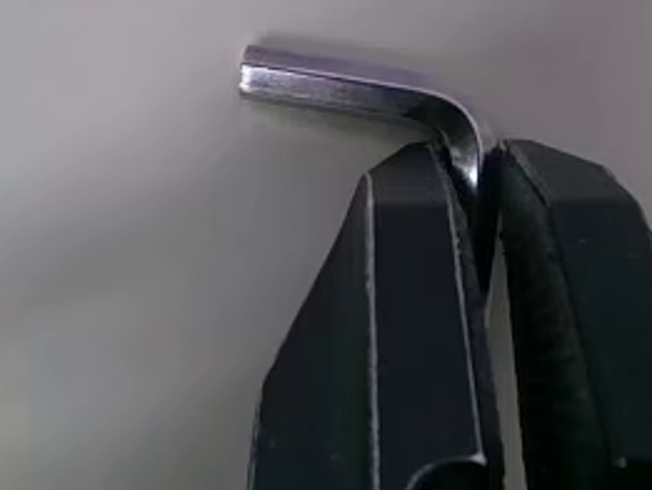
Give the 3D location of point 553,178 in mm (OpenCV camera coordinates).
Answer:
(19, -6, 82)

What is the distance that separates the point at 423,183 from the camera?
0.279 ft

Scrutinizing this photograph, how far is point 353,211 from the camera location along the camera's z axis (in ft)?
0.27

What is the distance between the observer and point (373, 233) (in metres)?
0.07

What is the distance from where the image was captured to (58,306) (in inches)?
3.86

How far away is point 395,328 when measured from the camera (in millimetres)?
68

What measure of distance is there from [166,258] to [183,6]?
0.03 m

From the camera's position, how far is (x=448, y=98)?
0.329 ft

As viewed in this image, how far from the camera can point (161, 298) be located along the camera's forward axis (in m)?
0.10

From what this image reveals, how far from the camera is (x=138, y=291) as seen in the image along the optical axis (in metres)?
0.10

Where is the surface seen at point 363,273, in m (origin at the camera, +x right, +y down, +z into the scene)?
(0.003, 0.002, 0.073)

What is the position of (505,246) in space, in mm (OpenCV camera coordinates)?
(16, 0, 89)

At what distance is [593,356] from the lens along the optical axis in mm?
65
